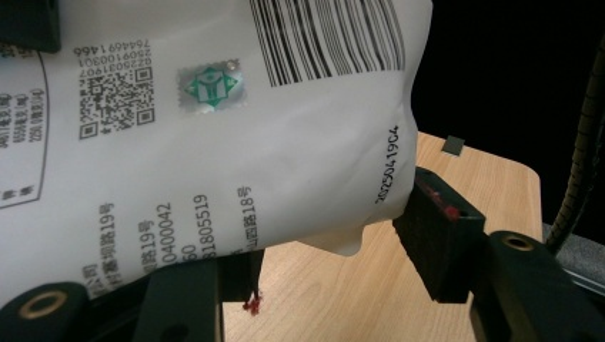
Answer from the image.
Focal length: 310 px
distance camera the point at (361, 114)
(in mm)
Approximately 61 millimeters.

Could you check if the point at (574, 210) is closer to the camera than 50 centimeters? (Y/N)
Y.

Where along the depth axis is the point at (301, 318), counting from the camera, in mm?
Approximately 186 millimeters.

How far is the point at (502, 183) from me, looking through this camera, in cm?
Approximately 32.2 centimeters.

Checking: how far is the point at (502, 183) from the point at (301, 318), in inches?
Approximately 10.3 inches.

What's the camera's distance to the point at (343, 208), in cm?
Approximately 6.3 centimeters.

